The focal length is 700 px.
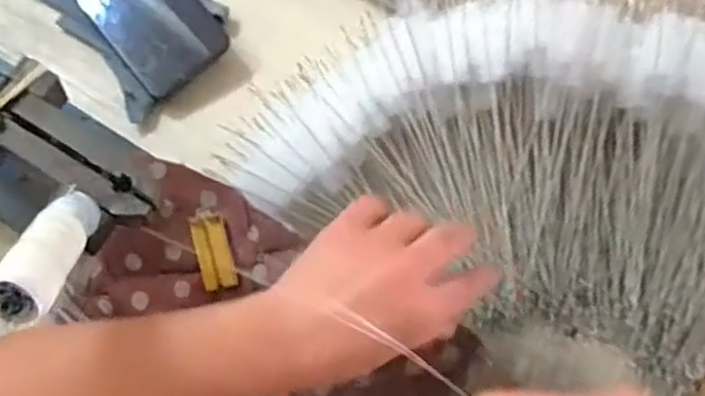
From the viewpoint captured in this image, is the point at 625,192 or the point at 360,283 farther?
the point at 625,192

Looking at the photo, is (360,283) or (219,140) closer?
(360,283)

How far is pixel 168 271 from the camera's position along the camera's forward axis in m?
0.454

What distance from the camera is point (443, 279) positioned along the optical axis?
39.2cm

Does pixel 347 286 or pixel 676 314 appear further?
pixel 676 314

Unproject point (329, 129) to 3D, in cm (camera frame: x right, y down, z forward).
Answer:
(-1.8, -4.7, 49.3)

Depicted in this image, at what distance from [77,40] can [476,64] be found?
0.316 metres

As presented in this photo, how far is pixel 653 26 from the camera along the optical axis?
540mm

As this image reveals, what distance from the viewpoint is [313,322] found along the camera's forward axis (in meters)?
0.358

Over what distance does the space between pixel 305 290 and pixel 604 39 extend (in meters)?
0.294

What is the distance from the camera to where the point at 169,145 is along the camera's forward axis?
54.5cm

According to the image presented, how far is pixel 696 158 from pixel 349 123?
24.6 cm

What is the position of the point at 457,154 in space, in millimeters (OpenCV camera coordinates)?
(72, -30, 531)

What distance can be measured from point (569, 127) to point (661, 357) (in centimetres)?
17.6

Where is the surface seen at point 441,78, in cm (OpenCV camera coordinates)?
(5.7, -8.0, 50.7)

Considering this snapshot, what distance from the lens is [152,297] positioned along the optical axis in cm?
45.3

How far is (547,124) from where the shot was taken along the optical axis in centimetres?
53.1

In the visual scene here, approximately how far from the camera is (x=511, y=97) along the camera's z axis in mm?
525

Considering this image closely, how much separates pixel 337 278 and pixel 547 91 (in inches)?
9.12

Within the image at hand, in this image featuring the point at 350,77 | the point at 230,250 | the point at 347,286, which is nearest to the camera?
the point at 347,286

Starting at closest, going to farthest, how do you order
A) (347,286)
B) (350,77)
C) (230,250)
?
(347,286) < (230,250) < (350,77)

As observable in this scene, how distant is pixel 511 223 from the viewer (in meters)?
0.531

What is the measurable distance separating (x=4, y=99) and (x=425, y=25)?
28.2 cm
